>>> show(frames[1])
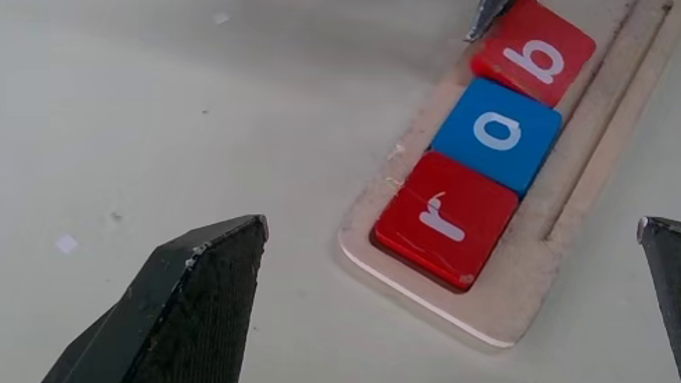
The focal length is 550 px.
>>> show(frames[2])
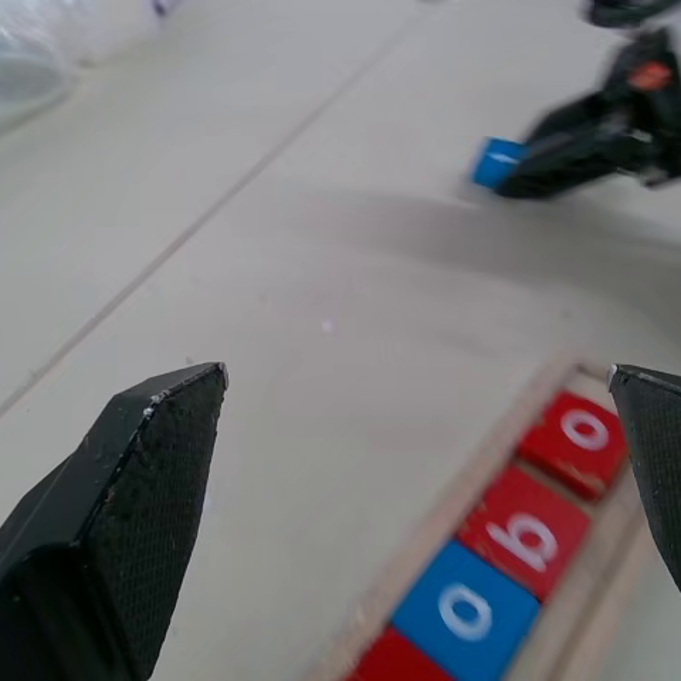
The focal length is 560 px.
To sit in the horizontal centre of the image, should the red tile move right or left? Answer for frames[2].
Left
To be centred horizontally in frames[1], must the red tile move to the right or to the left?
Left
